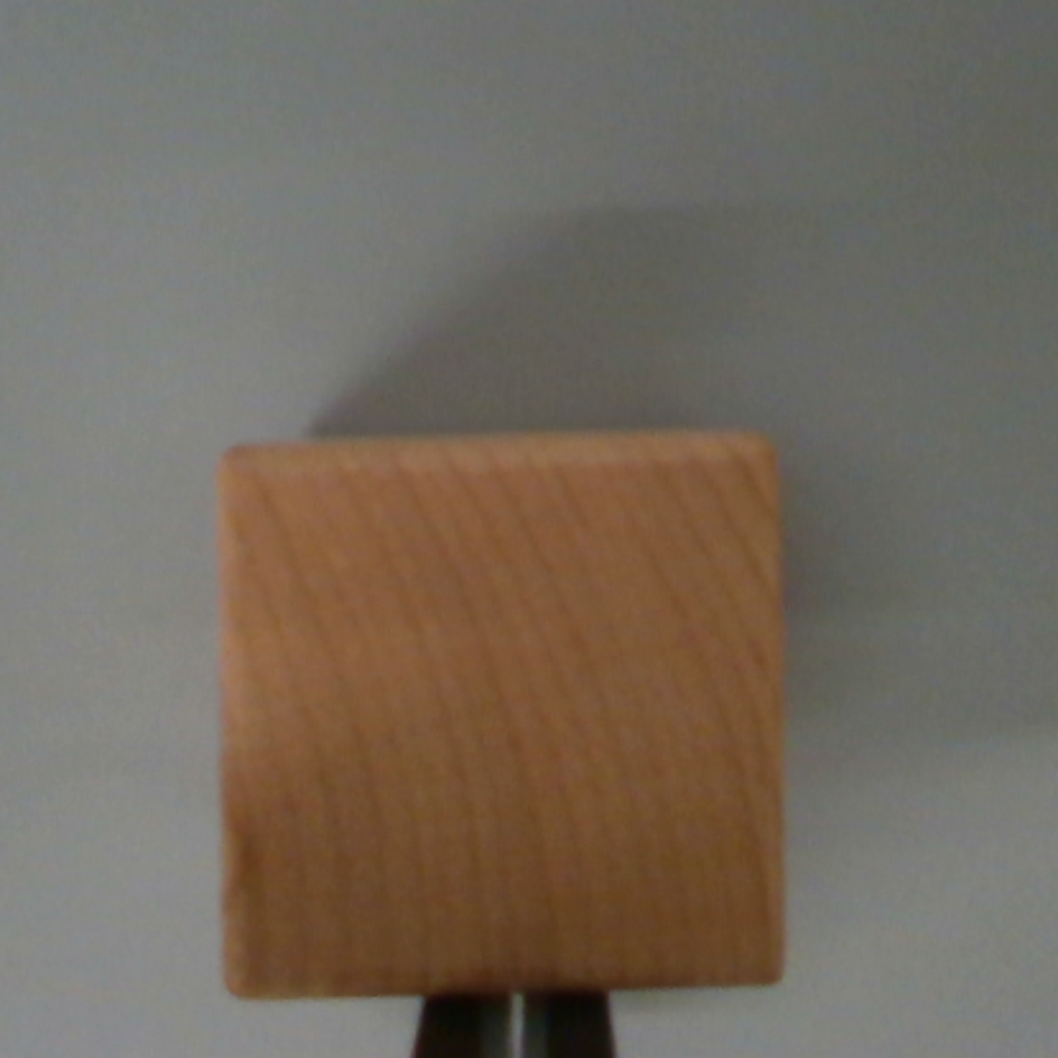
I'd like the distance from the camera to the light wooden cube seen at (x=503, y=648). 12.1cm.
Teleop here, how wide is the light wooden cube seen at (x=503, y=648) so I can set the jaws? 4.3cm.
